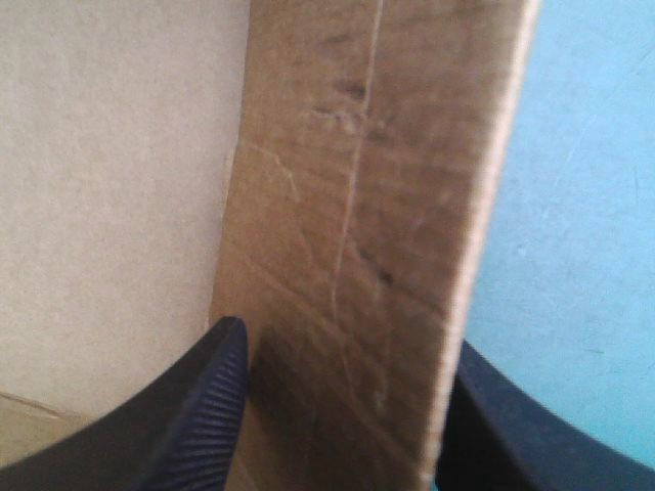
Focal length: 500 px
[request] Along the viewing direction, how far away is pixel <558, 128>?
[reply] 19.0 cm.
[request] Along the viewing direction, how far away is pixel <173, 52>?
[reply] 18.0 cm.
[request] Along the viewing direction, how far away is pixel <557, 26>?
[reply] 18.6 cm.
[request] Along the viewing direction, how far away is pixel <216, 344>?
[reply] 10.1 cm.
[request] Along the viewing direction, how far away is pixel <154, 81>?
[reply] 18.2 cm.
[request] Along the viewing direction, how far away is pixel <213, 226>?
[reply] 18.4 cm.
